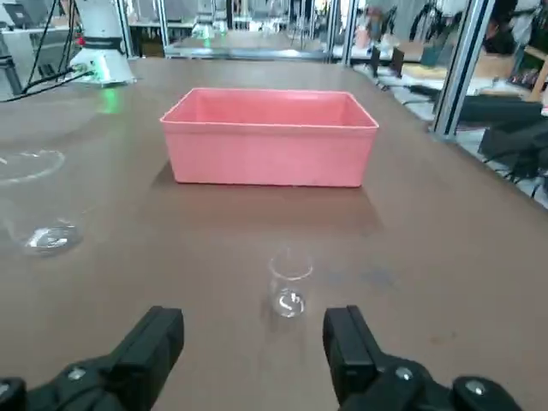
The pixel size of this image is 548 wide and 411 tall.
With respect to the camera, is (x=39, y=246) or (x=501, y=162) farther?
(x=501, y=162)

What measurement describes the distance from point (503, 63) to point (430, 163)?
1338mm

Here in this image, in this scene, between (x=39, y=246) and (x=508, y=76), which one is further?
(x=508, y=76)

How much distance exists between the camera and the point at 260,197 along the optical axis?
49.7 cm

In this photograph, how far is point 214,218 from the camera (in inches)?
17.49

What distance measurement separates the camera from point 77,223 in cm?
42.2

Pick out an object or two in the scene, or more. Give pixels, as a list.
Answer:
- small beaker (288, 289)

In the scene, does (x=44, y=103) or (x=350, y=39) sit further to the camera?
(x=350, y=39)

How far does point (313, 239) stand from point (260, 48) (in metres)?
2.347

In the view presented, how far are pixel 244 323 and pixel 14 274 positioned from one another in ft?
0.816

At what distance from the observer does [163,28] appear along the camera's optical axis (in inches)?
92.99

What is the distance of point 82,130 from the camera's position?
73.3cm

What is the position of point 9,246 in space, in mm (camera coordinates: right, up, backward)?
(-309, -43, -380)

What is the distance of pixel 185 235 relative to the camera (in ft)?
1.337

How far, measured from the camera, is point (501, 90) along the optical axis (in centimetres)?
132.8

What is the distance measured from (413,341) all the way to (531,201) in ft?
1.259

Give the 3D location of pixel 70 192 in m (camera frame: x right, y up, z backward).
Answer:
(-0.308, 0.025, -0.492)

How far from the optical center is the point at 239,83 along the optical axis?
1.245 meters
